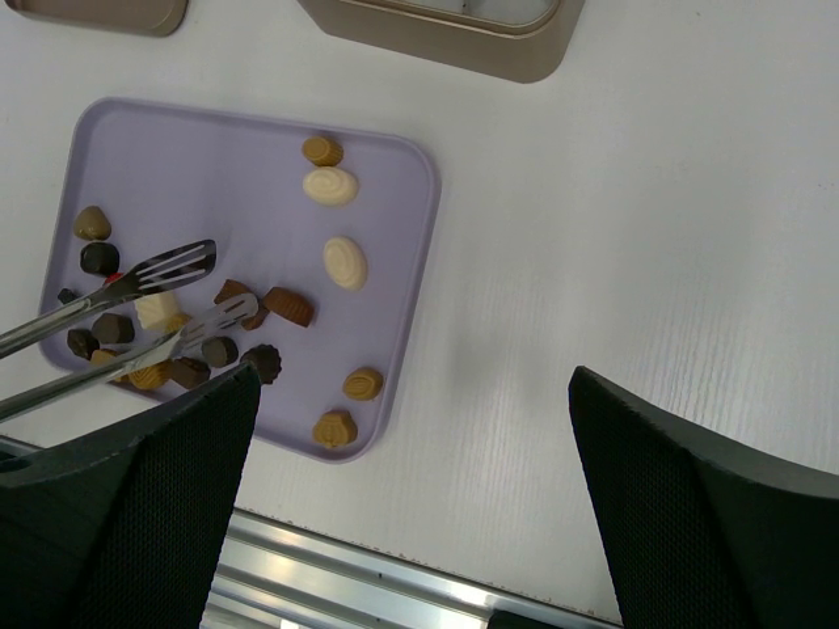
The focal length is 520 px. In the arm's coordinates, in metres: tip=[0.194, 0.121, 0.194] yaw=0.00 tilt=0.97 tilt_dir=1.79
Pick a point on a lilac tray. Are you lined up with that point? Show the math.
Lilac tray: pixel (178, 176)
Going straight down, the gripper lands at: (502, 359)
Offset right in the image ≈ -0.245 m
Offset up in the image ≈ 0.136 m
Image right, in the arm's axes = (cos(yaw), sin(yaw)) = (cos(0.00), sin(0.00)) = (1.000, 0.000)
Image up, in the arm's axes = (-sin(yaw), cos(yaw)) = (0.000, 1.000)
Move = offset right * image right + offset up * image up = -0.245 * (1.000, 0.000) + 0.136 * (0.000, 1.000) = (-0.245, 0.136) m
Target = tip + move = (0.194, 0.121) + (-0.245, 0.136) = (-0.051, 0.257) m
Length of the move = sqrt((-0.245)^2 + 0.136^2) = 0.280 m
Lined up (within 0.02 m)? 0.280 >= 0.02, so no
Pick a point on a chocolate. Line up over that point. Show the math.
Chocolate: pixel (100, 256)
Going straight down, the gripper lands at: (502, 359)
Offset right in the image ≈ -0.304 m
Offset up in the image ≈ 0.074 m
Image right, in the arm's axes = (cos(yaw), sin(yaw)) = (cos(0.00), sin(0.00)) = (1.000, 0.000)
Image up, in the arm's axes = (-sin(yaw), cos(yaw)) = (0.000, 1.000)
Move = offset right * image right + offset up * image up = -0.304 * (1.000, 0.000) + 0.074 * (0.000, 1.000) = (-0.304, 0.074) m
Target = tip + move = (0.194, 0.121) + (-0.304, 0.074) = (-0.110, 0.195) m
Length of the move = sqrt((-0.304)^2 + 0.074^2) = 0.313 m
Lined up before the move (within 0.02 m)? 0.313 >= 0.02, so no
